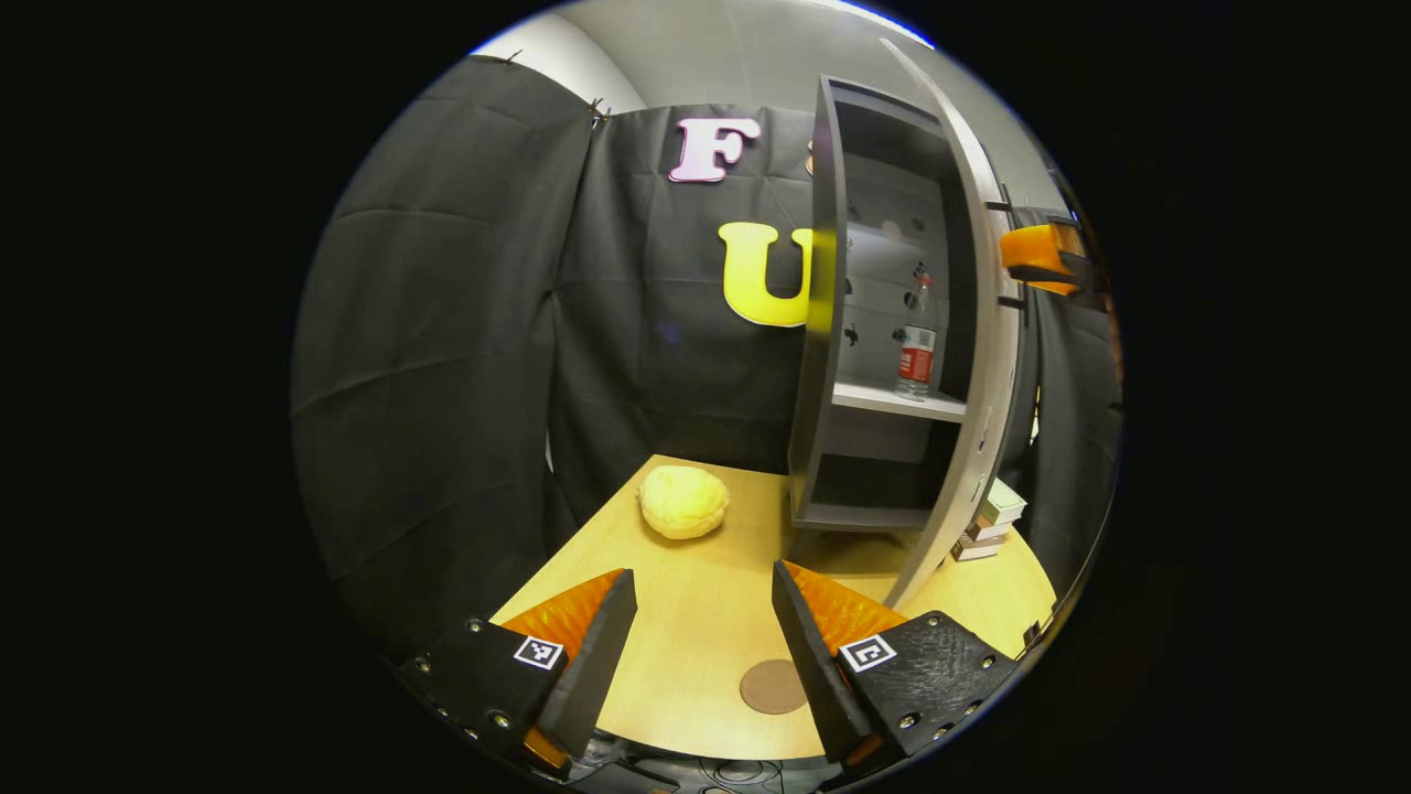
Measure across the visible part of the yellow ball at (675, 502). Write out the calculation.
Physical size ~ 16.5 cm
Endpoints: (639, 502), (728, 502)
Size in pixels = 728 - 639 = 89 px
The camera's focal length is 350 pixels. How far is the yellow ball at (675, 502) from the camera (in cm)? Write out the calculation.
Depth = focal length * physical size / size in pixels = 350 * 16.5 / 89 = 64.9 cm
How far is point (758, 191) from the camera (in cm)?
82.9
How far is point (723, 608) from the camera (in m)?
0.45
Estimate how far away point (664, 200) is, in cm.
89.4
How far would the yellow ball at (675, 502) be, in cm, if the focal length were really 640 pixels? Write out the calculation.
Depth = focal length * physical size / size in pixels = 640 * 16.5 / 89 = 118.7 cm
